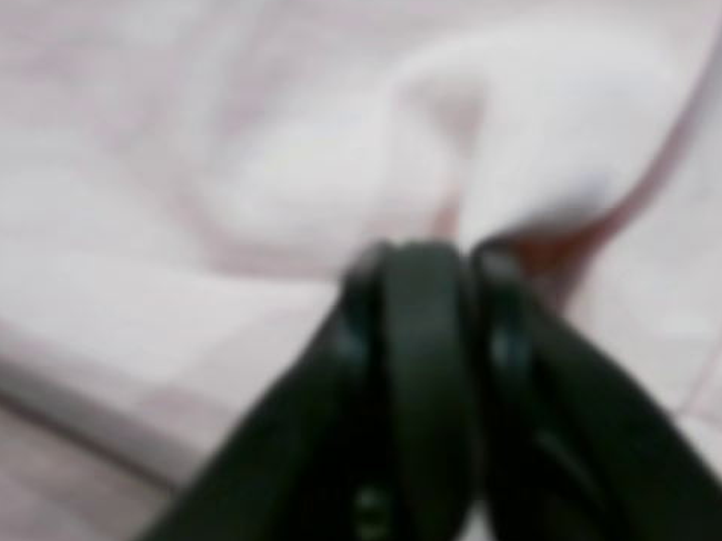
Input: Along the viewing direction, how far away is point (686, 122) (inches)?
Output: It's roughly 5.3 inches from the lens.
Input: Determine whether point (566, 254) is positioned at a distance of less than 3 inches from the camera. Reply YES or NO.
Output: NO
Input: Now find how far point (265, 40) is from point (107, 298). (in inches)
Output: It comes to 1.9 inches.
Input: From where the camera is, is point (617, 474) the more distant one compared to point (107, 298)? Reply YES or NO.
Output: NO
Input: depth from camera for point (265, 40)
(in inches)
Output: Roughly 5.7 inches.
